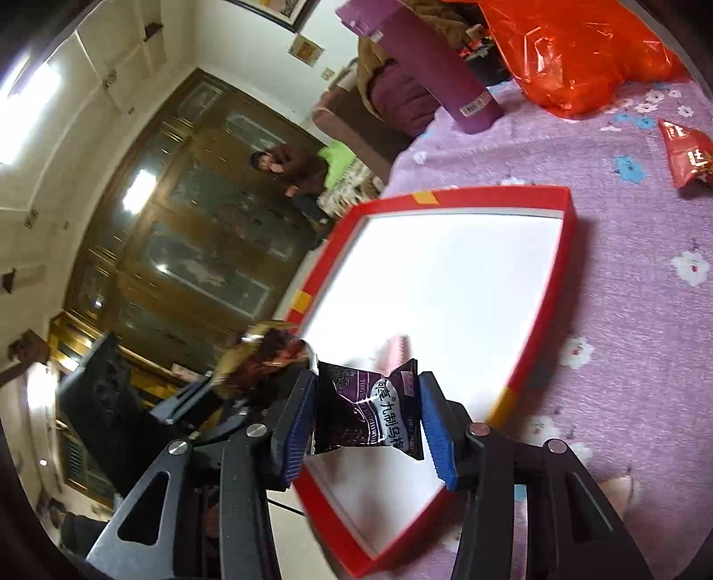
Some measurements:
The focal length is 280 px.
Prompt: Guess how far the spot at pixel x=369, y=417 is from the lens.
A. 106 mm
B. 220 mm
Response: A

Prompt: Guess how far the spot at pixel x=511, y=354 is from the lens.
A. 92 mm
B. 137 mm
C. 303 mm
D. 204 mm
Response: B

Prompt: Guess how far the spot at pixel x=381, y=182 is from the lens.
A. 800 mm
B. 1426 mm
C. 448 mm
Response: B

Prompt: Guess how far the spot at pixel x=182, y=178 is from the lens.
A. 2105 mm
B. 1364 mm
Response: A

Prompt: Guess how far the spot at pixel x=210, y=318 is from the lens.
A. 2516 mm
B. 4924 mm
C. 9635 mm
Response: A

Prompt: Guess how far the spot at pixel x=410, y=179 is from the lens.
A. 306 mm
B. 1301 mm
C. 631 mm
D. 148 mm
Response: A

